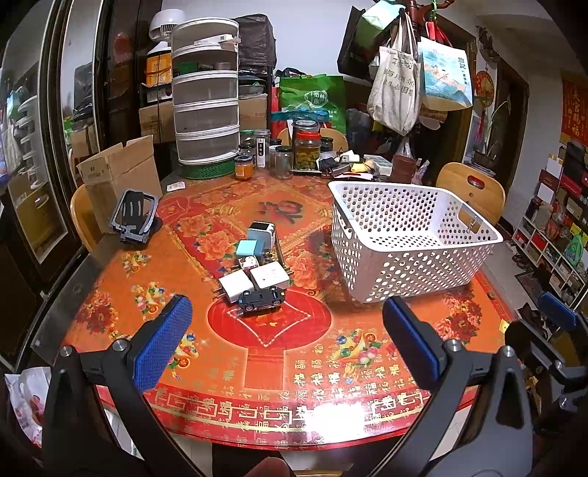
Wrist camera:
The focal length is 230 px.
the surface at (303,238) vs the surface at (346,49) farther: surface at (346,49)
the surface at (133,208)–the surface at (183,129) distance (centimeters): 38
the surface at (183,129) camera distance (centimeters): 67
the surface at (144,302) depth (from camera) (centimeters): 31
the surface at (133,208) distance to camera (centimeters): 43
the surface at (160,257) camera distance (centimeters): 41
